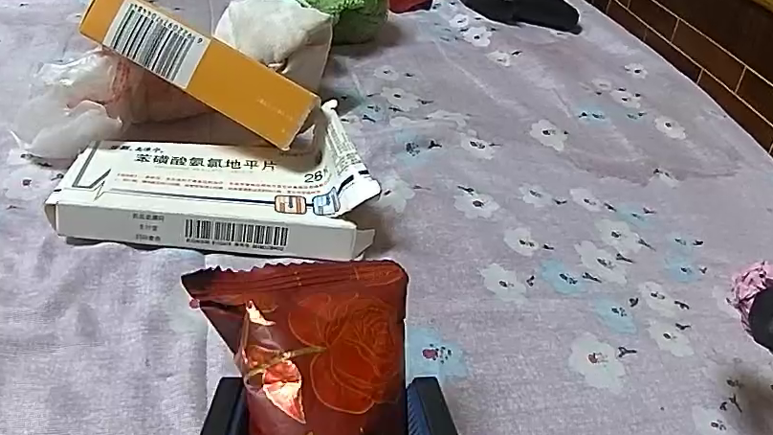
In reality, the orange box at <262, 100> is 1in wide.
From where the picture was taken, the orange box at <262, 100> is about 9in away.
